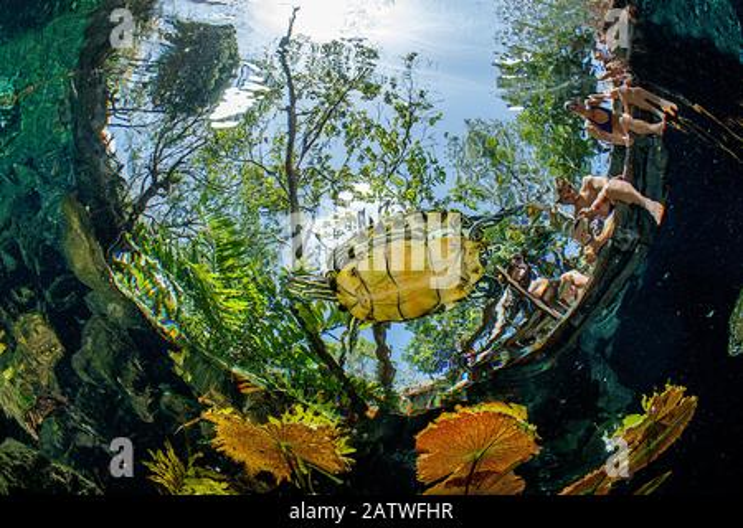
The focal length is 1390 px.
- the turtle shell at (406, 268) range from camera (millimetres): 1992
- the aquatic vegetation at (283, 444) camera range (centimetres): 209.5
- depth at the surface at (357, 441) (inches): 82.6
